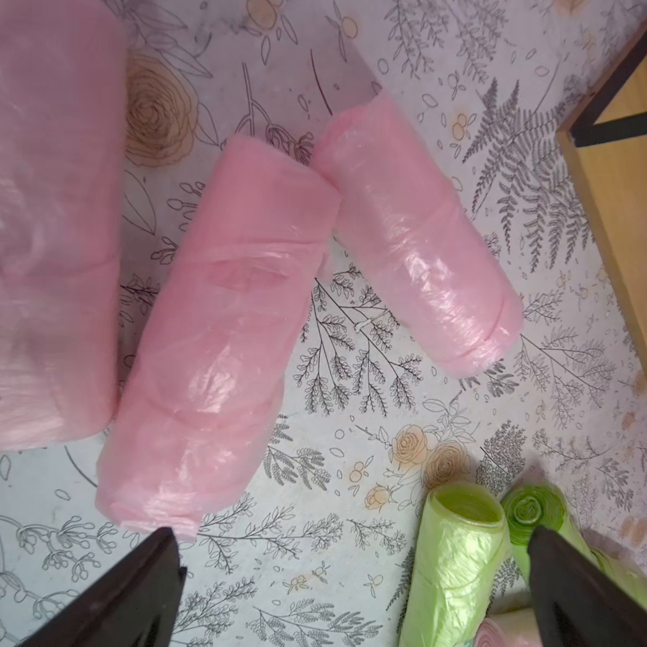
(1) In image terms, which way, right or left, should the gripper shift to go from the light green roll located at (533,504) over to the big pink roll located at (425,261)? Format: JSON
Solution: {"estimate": "left"}
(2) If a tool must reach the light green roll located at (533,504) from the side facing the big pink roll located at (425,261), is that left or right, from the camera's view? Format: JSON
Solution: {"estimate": "left"}
